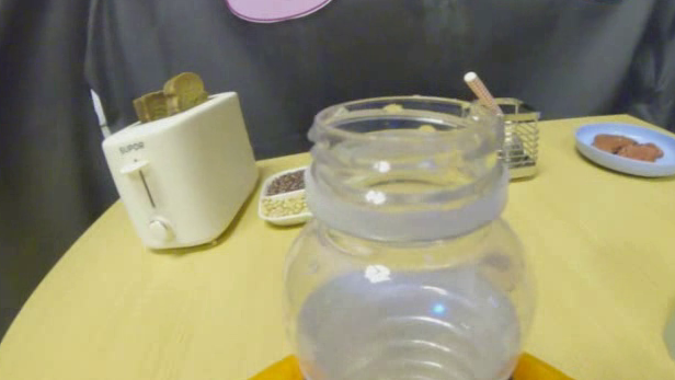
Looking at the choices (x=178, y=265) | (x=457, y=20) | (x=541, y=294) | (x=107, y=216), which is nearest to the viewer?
(x=541, y=294)

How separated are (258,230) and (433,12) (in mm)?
599

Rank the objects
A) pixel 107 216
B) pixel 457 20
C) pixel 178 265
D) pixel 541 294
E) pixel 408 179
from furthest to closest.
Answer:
pixel 457 20 > pixel 107 216 > pixel 178 265 > pixel 541 294 > pixel 408 179

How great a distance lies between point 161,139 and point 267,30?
1.528 ft

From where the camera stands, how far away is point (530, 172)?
1.342ft

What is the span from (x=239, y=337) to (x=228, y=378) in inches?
1.71

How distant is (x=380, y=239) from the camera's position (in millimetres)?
69

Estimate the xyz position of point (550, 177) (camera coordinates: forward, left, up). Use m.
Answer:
(0.406, -0.273, 0.021)

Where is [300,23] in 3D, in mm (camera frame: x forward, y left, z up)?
(667, 92, 390)

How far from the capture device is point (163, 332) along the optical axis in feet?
0.88

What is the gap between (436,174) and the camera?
65mm

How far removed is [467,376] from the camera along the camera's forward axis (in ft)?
0.23

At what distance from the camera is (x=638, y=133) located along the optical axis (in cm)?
45.8

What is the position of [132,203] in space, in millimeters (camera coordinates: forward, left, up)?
(367, 240, -13)

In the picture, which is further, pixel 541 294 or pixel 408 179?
pixel 541 294

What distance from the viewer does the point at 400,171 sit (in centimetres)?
6.6

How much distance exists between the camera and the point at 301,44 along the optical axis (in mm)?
685

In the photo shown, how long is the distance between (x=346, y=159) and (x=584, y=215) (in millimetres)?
357

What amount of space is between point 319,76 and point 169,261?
0.52 metres

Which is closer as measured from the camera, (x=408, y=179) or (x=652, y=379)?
(x=408, y=179)

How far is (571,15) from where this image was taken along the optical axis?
614 mm

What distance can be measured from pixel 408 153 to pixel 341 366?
5.8cm
